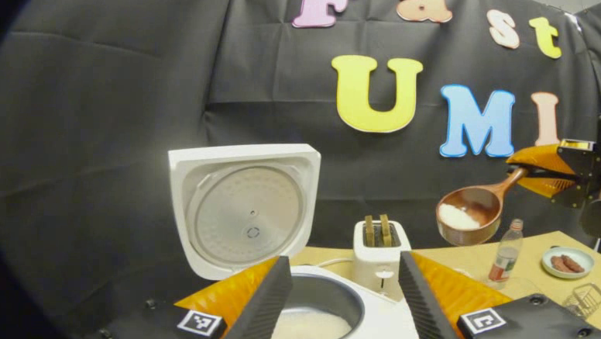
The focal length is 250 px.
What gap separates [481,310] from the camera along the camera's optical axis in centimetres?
5.9

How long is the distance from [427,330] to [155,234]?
91.8 centimetres

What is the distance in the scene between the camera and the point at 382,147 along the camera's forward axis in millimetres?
888

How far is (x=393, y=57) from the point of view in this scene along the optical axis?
83.5 centimetres

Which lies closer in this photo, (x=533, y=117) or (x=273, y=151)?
(x=273, y=151)

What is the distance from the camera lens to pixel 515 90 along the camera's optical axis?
0.723 metres

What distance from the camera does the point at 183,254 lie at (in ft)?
2.841

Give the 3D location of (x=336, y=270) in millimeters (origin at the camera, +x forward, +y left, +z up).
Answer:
(704, -99, -357)

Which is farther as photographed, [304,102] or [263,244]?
[304,102]

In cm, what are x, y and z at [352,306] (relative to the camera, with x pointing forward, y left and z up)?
(38.8, -8.4, -29.0)

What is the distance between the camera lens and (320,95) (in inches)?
35.76

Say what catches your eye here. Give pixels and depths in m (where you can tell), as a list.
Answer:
- white toaster (381, 250): 0.529 m
- small wire basket (585, 298)
- wooden spoon (474, 213)
- bottle (505, 254): 0.441 m

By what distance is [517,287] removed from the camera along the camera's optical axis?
0.420 m

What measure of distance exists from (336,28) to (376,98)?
38.8cm

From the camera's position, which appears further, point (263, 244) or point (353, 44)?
point (353, 44)

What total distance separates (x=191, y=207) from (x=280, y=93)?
0.736 m

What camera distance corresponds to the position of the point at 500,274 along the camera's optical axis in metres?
0.450

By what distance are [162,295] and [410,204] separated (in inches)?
42.29
